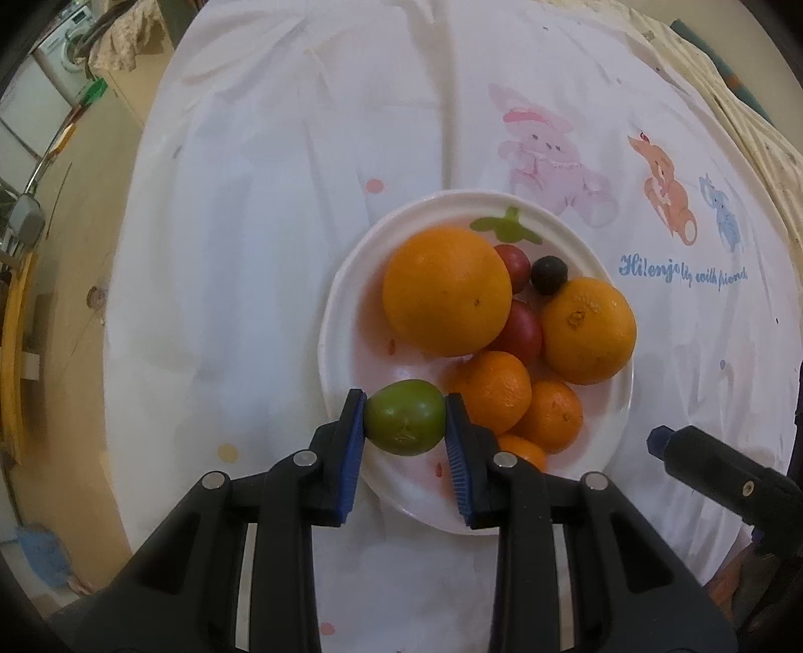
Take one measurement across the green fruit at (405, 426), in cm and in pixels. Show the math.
Physical span ≈ 2.9 cm
Opposite edges: (405, 380), (405, 456)
Span in pixels = 456 - 380 = 76 px
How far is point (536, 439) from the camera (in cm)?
14.4
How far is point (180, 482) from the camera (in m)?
0.11
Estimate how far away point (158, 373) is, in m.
0.12
